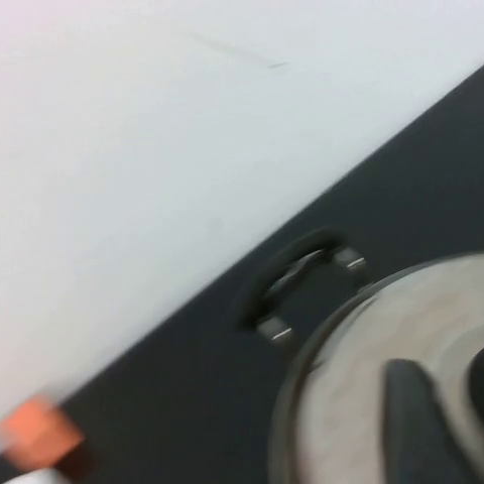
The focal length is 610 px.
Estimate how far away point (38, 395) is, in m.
0.51
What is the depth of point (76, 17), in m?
0.38
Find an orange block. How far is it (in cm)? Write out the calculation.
Pixel: (39, 436)
Endpoints: (9, 459), (63, 414)
Span in pixels = √((63 − 9)² + (459 − 414)²) = 70 px
Real span ≈ 5.6 cm
Depth = focal length × real span / span in pixels = 610 × 5.6 / 70 = 48.8 cm
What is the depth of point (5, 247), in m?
0.42
